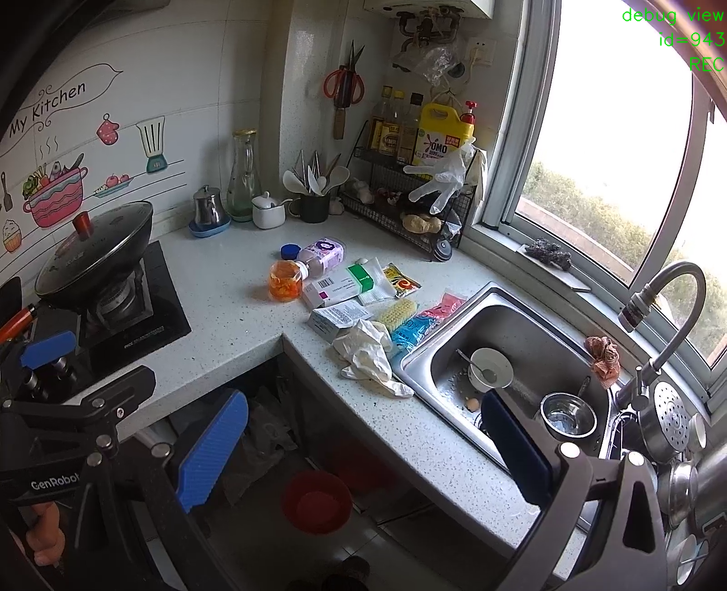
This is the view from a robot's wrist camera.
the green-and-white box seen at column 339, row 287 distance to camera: 50.7 cm
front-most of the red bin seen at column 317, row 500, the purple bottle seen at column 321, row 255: The purple bottle
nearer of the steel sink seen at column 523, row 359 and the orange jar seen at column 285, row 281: The orange jar
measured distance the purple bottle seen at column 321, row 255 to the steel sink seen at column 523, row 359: 53.8 cm
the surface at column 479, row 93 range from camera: 48.5 cm
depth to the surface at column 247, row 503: 80.3 cm
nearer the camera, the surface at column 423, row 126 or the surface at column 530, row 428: The surface at column 530, row 428
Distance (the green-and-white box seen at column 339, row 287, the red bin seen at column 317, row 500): 80.3 cm
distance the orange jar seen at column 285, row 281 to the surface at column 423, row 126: 51.4 cm
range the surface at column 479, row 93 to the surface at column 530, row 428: 73.8 cm
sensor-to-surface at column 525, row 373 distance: 61.2 cm
